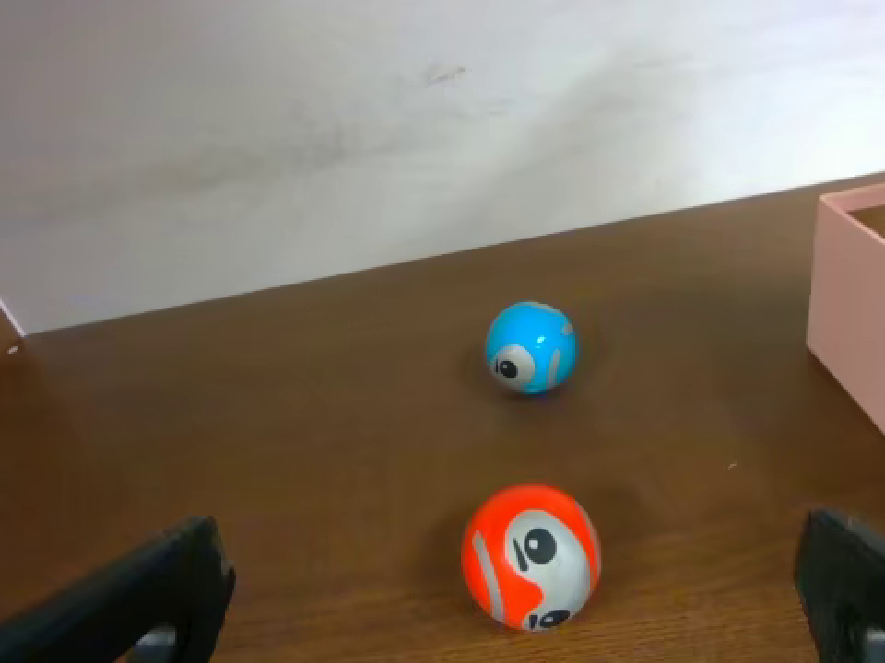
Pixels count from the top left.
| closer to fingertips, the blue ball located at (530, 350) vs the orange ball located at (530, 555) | orange ball |
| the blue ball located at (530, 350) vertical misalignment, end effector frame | 3.9 inches down |
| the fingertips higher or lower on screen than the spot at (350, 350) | lower |
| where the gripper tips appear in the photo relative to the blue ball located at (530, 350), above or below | below |
